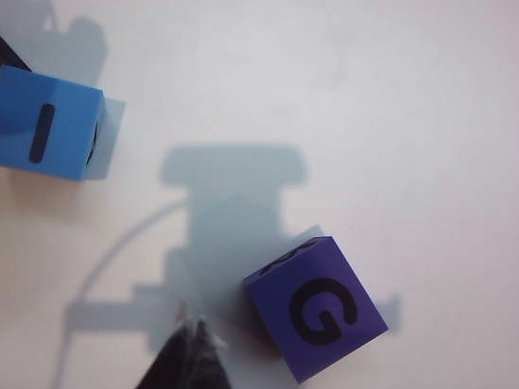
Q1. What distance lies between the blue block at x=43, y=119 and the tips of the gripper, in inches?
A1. 6.5 inches

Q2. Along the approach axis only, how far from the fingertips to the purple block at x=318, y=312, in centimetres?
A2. 7.7 centimetres

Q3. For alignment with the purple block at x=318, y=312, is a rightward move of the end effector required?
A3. yes

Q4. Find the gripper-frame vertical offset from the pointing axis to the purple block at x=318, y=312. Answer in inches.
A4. 3.5 inches down

